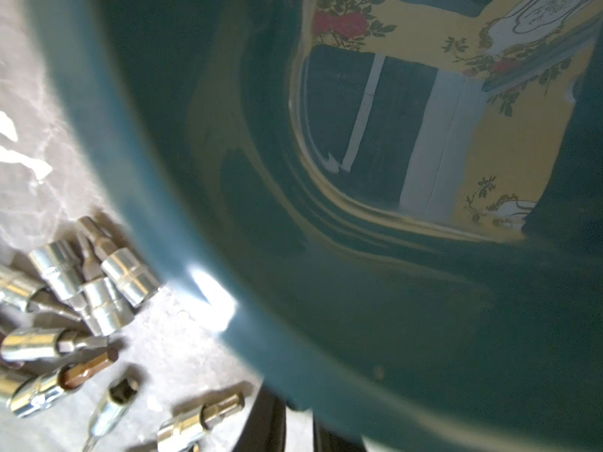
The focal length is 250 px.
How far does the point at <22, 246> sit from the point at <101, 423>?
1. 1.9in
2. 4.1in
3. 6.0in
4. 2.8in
4. 2.8in
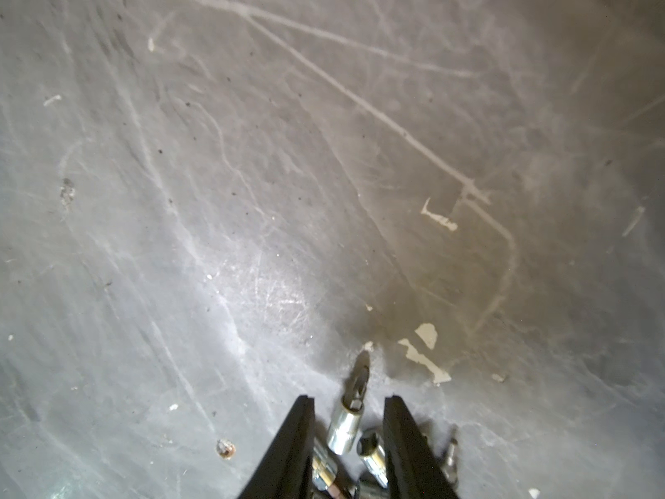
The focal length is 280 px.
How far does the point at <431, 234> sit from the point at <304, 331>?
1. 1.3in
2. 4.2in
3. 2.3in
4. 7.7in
3. 2.3in
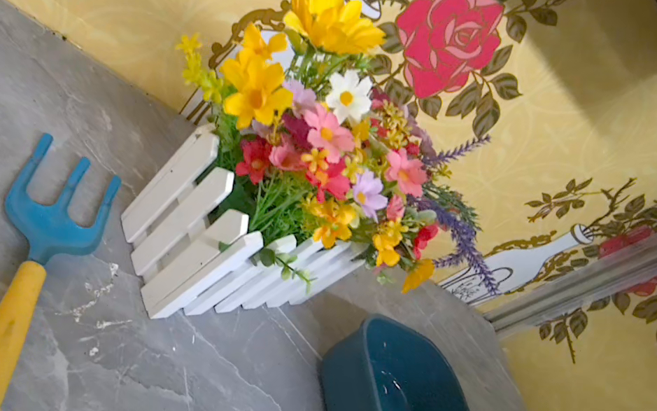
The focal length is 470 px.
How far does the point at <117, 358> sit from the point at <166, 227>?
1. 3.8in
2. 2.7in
1. 3.8in
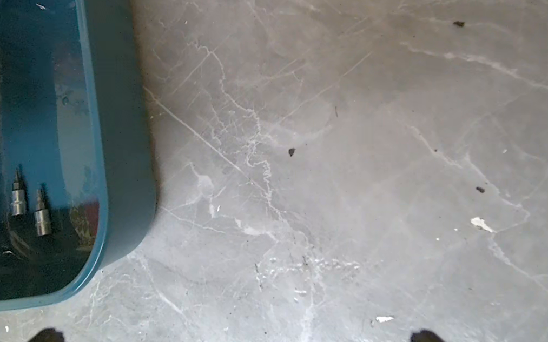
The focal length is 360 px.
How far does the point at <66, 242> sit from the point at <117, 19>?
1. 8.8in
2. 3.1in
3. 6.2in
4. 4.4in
3. 6.2in
